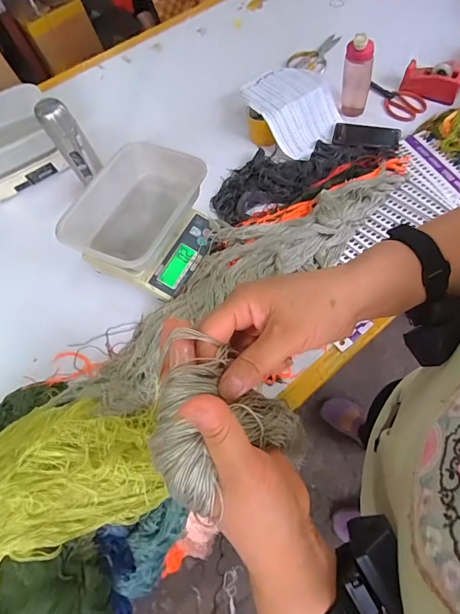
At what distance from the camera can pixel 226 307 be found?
0.941 feet

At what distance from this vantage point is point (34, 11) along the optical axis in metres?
2.111

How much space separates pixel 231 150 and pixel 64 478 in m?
1.331

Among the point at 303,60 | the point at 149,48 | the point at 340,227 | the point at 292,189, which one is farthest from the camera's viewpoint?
the point at 149,48

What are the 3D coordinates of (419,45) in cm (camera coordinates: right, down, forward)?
(70.3, -97.6, 132.0)

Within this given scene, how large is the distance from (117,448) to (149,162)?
56.4 centimetres

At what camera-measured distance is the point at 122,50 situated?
1.307m

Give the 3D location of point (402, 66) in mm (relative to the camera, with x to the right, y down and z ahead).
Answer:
(677, -944, 1405)

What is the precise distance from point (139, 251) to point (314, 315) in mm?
616

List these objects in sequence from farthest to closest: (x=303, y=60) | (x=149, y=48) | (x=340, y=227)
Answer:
(x=149, y=48)
(x=303, y=60)
(x=340, y=227)

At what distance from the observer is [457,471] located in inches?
8.91

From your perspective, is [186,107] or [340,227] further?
[186,107]

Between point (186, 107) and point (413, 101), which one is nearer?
point (413, 101)

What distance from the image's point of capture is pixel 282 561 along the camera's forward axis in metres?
0.249

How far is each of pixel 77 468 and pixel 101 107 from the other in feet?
3.948

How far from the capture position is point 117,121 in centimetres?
141.0

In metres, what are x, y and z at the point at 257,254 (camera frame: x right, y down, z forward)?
(0.060, -0.110, 0.789)

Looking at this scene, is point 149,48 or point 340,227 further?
point 149,48

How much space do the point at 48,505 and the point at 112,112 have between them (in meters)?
1.240

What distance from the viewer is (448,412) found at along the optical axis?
252mm

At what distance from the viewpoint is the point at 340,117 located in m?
1.009

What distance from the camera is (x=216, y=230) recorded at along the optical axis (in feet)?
2.851

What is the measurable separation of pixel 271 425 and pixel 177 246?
2.009 ft
